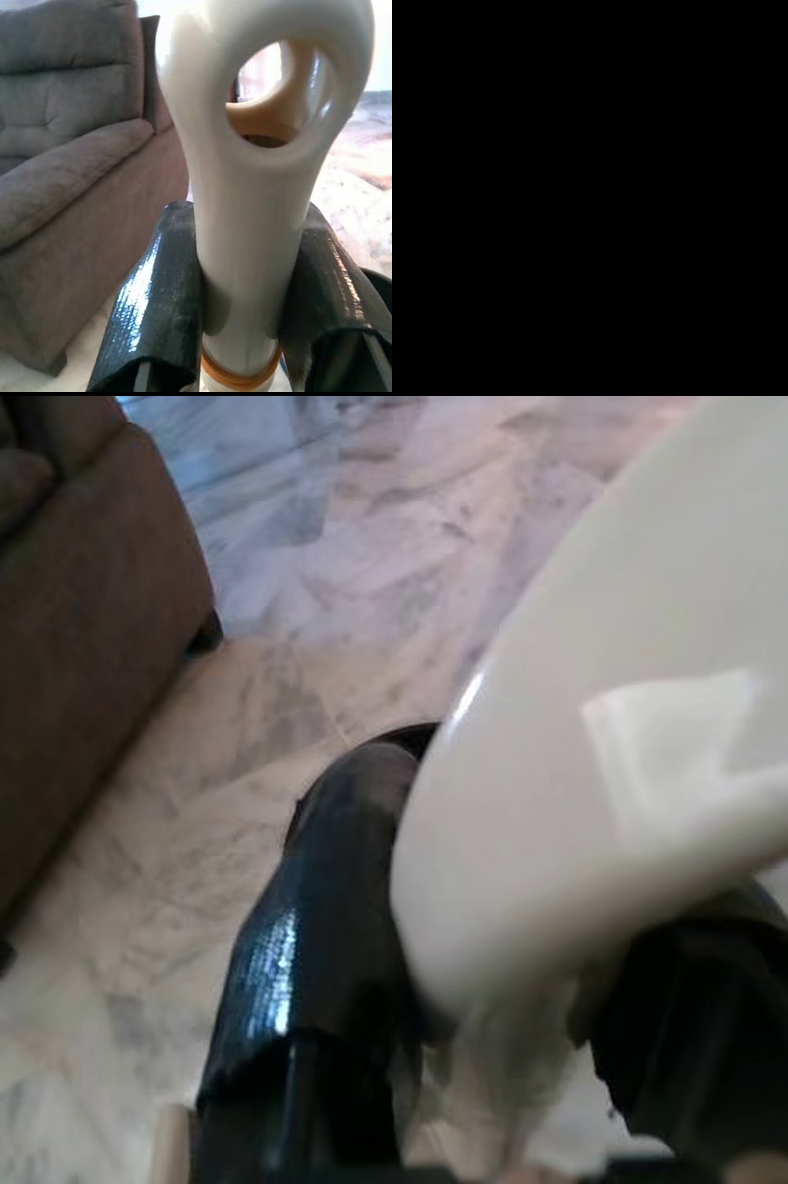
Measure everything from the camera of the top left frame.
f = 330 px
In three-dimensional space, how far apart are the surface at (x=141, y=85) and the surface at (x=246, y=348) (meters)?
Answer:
1.104 m
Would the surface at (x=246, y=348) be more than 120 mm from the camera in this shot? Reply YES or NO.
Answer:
NO
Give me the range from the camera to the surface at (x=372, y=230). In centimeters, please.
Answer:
126.5 cm
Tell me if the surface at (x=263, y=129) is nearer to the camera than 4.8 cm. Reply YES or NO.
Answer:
NO
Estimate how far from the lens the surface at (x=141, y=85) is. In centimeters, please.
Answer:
109.2 cm
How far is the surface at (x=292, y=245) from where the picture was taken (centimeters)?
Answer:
6.1 cm
